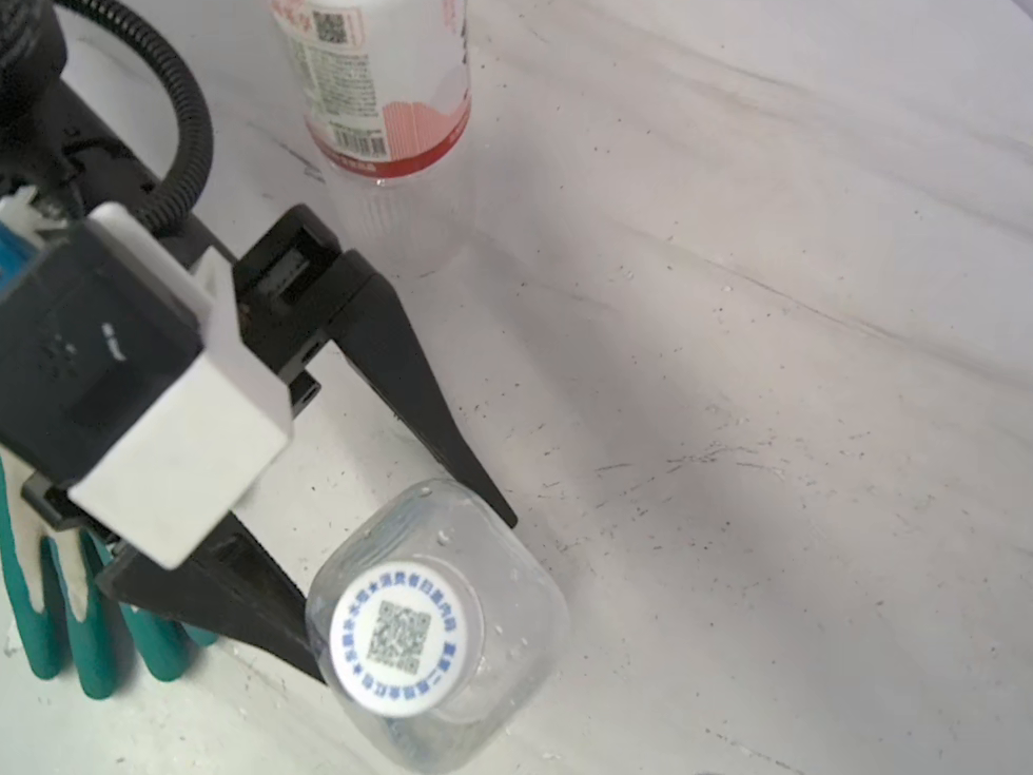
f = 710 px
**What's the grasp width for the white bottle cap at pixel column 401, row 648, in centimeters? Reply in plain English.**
The estimated width of the white bottle cap at pixel column 401, row 648 is 2.9 cm.

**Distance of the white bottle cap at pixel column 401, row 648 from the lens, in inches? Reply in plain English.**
The estimated depth of the white bottle cap at pixel column 401, row 648 from the camera is 5.8 in.

